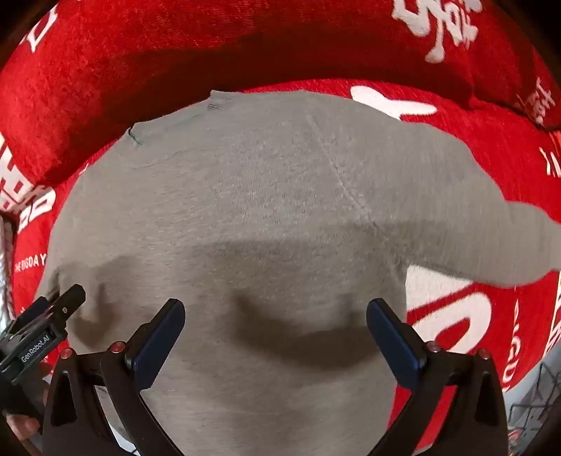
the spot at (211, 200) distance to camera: 16.8 cm.
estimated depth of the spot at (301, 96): 17.8 cm.
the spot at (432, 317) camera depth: 12.9 cm.
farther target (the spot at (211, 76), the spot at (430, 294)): The spot at (211, 76).
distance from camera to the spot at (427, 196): 13.7 cm.
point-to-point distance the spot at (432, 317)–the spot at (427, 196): 9.4 cm.
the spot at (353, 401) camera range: 12.2 cm.
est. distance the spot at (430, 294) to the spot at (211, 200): 18.9 cm.
